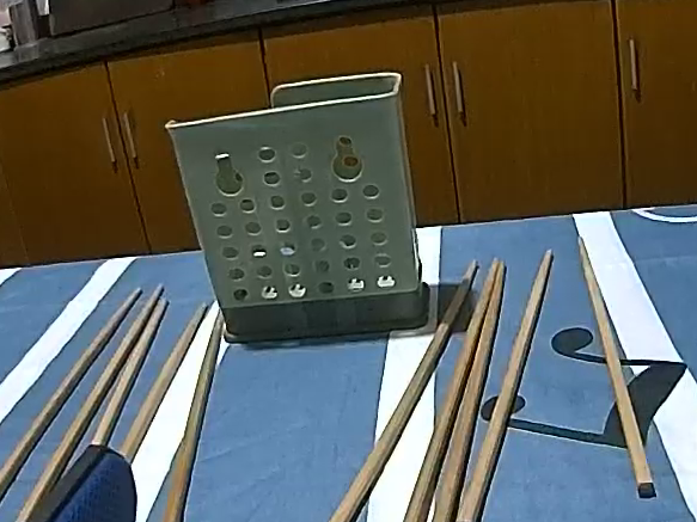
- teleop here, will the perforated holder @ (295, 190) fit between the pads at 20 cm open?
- Yes.
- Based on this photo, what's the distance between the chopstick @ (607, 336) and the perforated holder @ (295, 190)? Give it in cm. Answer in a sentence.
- Between the chopstick @ (607, 336) and the perforated holder @ (295, 190), the distance is 19.2 cm.
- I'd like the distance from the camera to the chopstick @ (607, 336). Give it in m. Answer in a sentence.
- The chopstick @ (607, 336) has a depth from the camera of 0.402 m.
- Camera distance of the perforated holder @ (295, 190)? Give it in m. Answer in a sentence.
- The distance from the camera to the perforated holder @ (295, 190) is 0.407 m.
